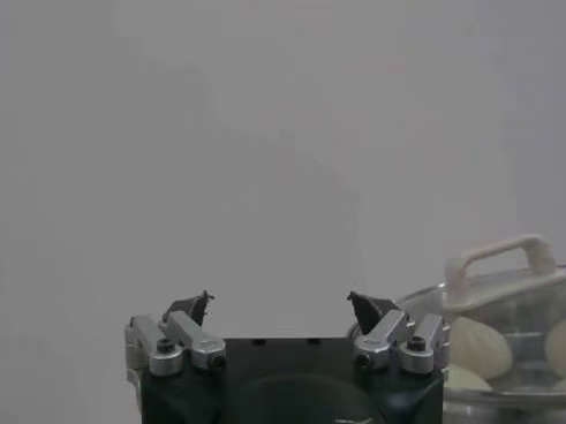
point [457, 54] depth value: 674 millimetres
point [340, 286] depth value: 671 millimetres
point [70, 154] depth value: 617 millimetres
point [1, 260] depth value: 606 millimetres
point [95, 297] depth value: 625 millimetres
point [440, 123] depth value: 679 millimetres
